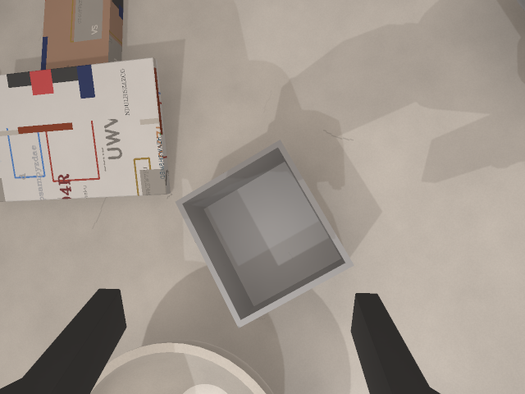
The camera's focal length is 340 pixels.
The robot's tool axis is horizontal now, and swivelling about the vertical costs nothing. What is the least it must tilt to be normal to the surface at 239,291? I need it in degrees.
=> 0
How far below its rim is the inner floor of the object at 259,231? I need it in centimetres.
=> 3.4
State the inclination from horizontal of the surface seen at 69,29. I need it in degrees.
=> 0
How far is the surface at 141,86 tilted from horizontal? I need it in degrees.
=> 15
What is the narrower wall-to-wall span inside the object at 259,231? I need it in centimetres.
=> 5.8
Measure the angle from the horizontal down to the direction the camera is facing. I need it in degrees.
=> 78
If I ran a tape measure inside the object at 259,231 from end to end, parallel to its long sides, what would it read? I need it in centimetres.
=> 6.6
